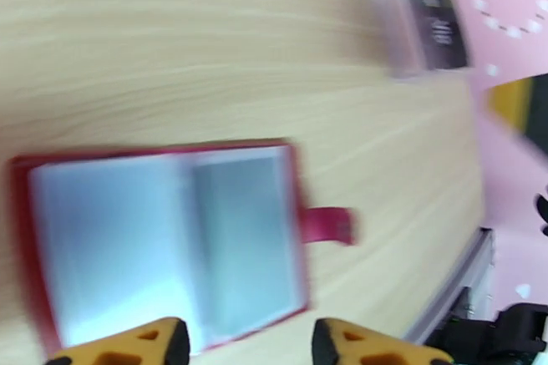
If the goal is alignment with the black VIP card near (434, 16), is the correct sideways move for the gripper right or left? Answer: right
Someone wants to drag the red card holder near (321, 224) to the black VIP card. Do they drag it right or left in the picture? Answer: right
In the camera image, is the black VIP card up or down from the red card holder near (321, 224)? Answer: up
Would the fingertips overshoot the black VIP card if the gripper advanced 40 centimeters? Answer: yep
